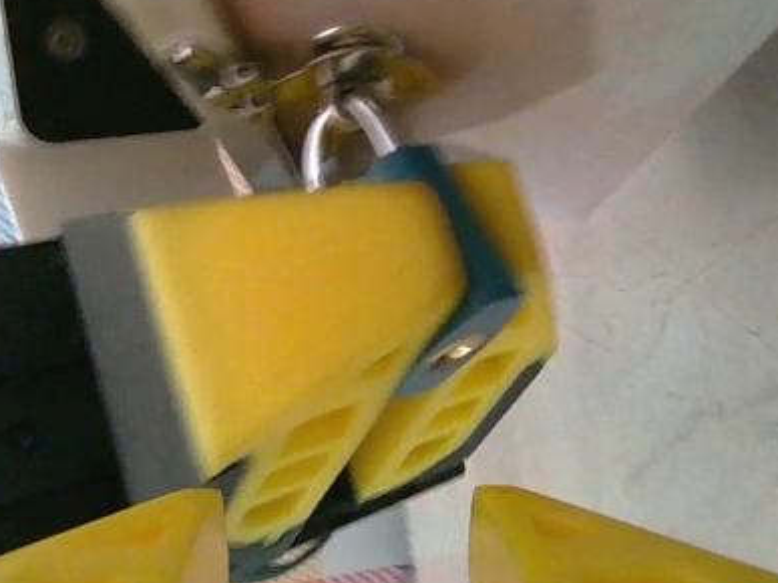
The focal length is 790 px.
[request] Tell me how to nudge the arm so it's aiming right at the hasp at x=350, y=55. Give it in centimetres. Round it. Leave out the unit. Use signs: + is right and down.
[reply] (0, -5)
[request] The hasp at x=350, y=55 — how far ahead of the fingertips along the approach axis? Give it in centimetres. Round it. Leave out the unit.
[reply] 3
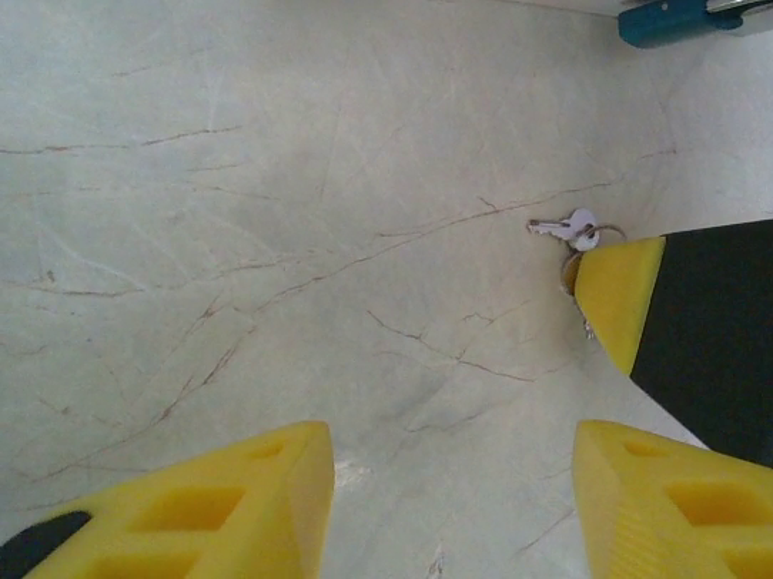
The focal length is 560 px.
[request] Tell me how to nudge the arm so it's aiming right at the padlock at x=671, y=16. Give it in centimetres. Round it. Leave out the unit. Positive means right and down.
[reply] (6, -6)
[request] The padlock at x=671, y=16 — how far ahead of the fingertips along the approach axis? Give it in centimetres. Round it. Leave out the unit.
[reply] 9
